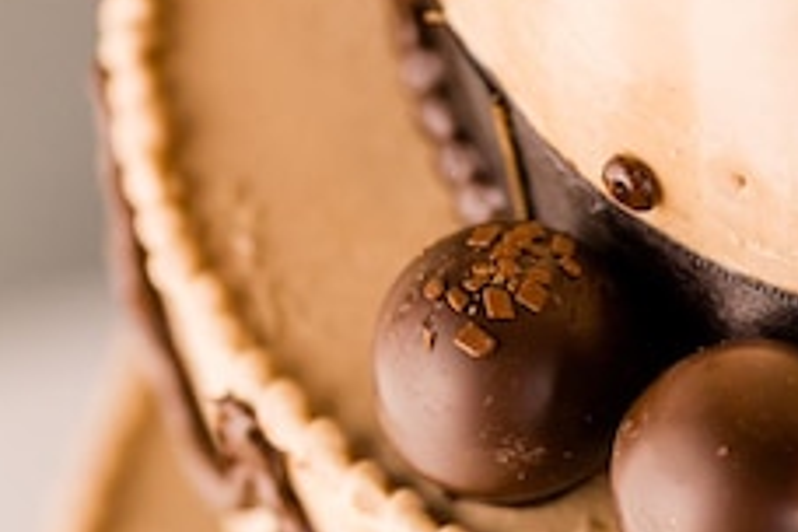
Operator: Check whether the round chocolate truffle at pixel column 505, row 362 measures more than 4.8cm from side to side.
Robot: Nope
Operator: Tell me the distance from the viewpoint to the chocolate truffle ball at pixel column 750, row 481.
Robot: That's 45cm.
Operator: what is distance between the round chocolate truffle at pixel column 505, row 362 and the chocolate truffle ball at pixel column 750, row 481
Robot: Somewhere around 3cm.
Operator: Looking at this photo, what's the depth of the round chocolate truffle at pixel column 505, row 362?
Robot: Close to 46cm.
